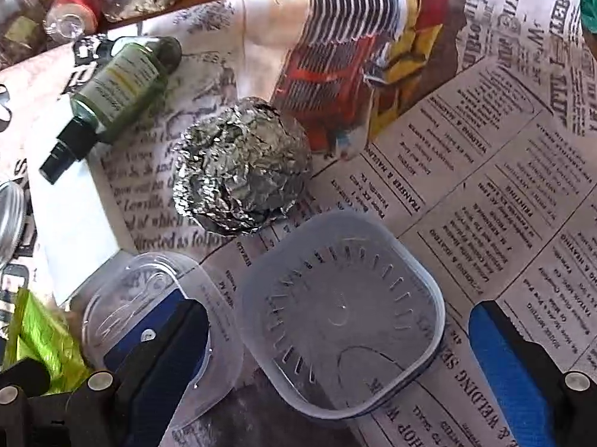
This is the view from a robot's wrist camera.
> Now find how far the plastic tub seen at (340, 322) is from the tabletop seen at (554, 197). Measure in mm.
110 mm
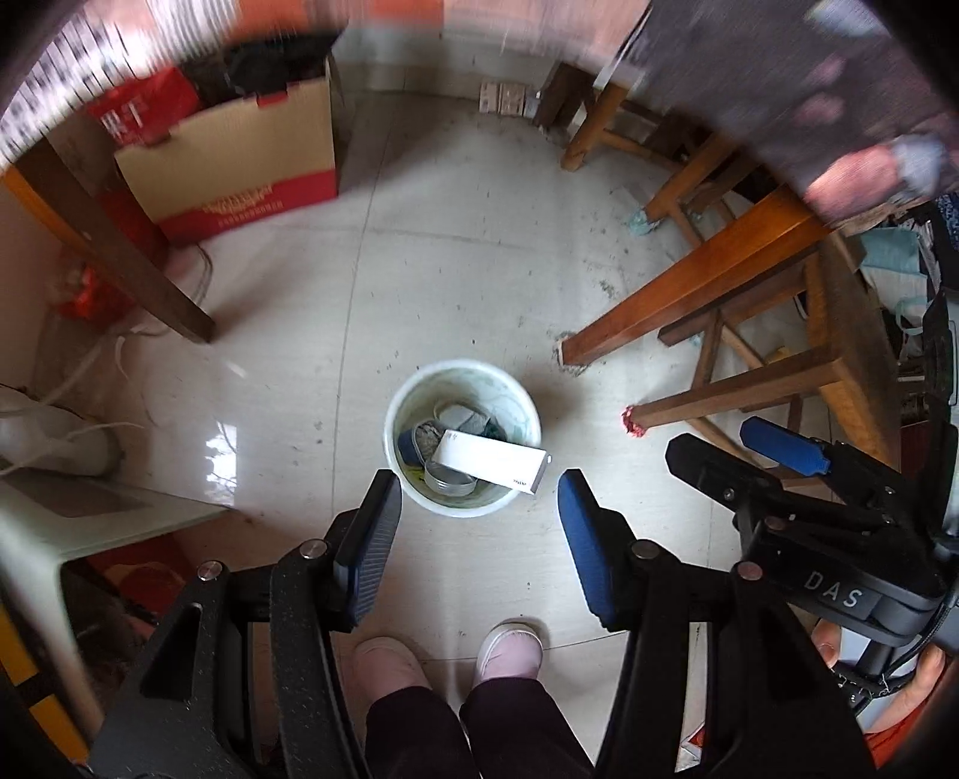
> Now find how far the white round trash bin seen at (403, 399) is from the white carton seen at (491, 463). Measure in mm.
120 mm
